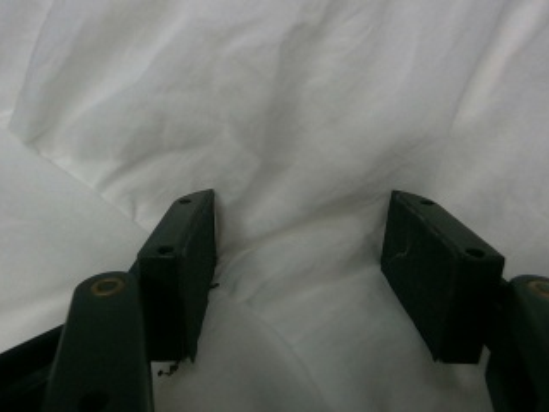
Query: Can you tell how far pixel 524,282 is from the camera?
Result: I'd say 2.7 inches.
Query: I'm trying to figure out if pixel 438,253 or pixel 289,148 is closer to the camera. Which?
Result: Pixel 438,253 is the nearer one.
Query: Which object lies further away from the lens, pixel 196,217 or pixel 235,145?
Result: Pixel 235,145 is deeper.
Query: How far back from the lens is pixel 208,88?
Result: About 4.7 inches.
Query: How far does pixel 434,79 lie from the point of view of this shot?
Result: Somewhere near 4.0 inches.
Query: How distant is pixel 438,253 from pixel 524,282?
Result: My estimate is 0.6 inches.
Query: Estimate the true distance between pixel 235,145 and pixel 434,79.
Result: Around 2.3 inches.
